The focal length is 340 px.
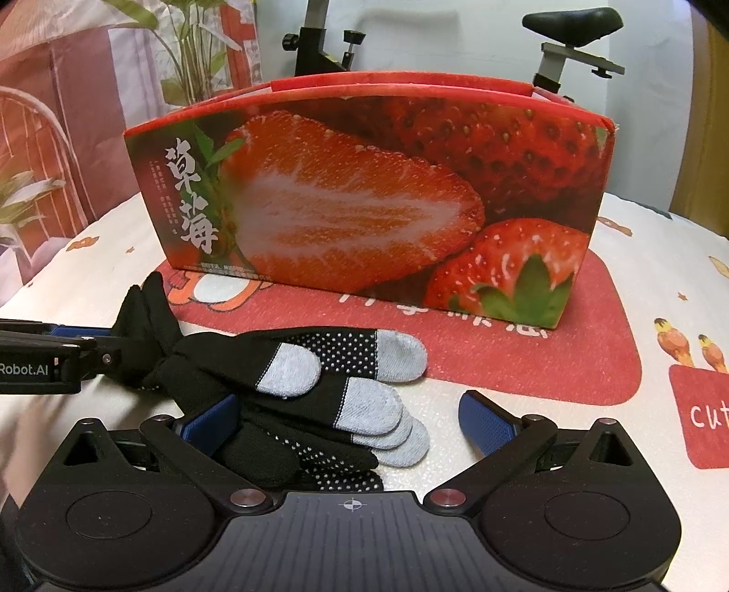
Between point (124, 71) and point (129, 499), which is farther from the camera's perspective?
point (124, 71)

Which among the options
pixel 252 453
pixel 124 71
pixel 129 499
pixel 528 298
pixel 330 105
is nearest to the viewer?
pixel 129 499

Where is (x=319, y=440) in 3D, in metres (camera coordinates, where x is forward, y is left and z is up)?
(0.127, 0.012, -0.048)

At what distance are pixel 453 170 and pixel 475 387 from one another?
0.107 meters

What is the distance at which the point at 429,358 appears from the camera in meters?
0.180

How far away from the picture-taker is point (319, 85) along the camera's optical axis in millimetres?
320

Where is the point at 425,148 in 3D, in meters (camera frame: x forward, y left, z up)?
(0.140, -0.035, 0.078)

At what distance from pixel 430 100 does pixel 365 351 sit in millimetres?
120

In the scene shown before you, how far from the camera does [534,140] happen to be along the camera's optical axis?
0.386 feet

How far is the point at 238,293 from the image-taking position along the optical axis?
23.5cm

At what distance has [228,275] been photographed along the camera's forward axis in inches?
9.91

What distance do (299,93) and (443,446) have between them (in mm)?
180

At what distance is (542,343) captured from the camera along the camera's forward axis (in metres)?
0.178

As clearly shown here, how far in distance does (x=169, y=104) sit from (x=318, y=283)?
1.740 ft

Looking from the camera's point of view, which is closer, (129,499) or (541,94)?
(129,499)

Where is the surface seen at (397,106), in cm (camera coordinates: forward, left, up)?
(13.0, -2.2, 9.5)

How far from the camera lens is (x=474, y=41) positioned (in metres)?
0.708

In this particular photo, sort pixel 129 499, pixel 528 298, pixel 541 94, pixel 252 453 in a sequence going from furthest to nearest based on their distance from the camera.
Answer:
pixel 541 94
pixel 528 298
pixel 252 453
pixel 129 499

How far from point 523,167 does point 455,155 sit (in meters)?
0.032

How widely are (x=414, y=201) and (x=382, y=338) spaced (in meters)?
0.070

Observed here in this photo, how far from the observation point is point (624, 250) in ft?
0.792

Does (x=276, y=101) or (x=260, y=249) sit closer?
(x=276, y=101)

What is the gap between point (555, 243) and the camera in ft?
0.480
